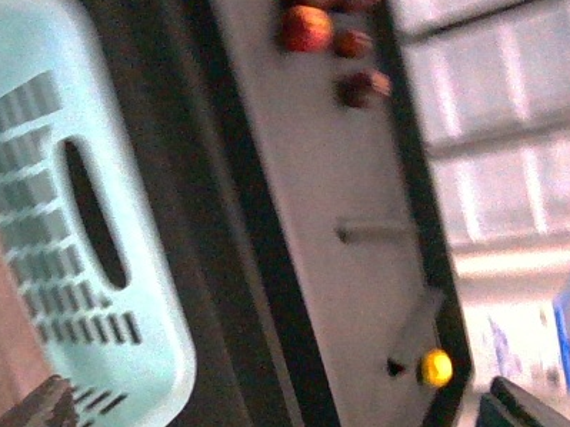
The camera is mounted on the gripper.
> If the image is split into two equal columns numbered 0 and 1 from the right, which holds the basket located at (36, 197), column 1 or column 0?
column 1
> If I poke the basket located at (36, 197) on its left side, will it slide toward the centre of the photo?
yes
